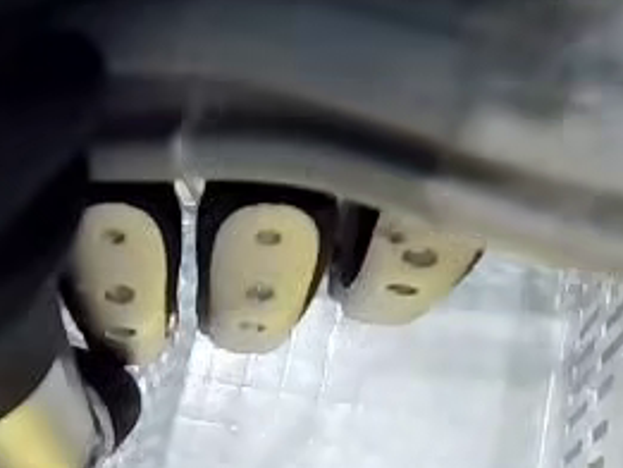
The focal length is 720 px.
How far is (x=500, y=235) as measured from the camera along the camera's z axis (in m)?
0.069

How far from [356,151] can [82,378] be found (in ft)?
0.183

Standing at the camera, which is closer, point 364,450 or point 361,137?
point 361,137

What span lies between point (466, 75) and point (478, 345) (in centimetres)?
30.4

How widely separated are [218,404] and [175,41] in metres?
0.314

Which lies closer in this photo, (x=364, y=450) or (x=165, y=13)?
(x=165, y=13)

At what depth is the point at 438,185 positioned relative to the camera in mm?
67

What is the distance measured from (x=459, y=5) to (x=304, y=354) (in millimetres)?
308

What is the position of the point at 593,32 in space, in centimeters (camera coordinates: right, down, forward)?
(2.0, -1.4, 6.6)

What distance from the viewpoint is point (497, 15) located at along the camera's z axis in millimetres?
66

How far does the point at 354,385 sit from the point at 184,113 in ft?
0.995

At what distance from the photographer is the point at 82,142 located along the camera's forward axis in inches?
2.48

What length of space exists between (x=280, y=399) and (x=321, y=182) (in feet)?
0.985

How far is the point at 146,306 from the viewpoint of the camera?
0.098 m

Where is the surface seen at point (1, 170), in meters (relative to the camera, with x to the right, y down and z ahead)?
(-0.023, -0.005, 0.054)

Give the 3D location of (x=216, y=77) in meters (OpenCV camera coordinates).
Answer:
(-0.008, -0.013, 0.064)

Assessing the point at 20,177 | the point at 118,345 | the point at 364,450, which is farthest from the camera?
the point at 364,450

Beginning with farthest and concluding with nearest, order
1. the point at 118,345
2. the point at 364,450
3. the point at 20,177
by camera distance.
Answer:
the point at 364,450 > the point at 118,345 > the point at 20,177

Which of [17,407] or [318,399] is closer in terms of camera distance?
[17,407]

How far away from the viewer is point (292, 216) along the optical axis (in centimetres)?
8.7

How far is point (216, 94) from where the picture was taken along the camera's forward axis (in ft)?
0.213

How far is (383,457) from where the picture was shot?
0.341 metres

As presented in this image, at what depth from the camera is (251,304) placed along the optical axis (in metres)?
0.102
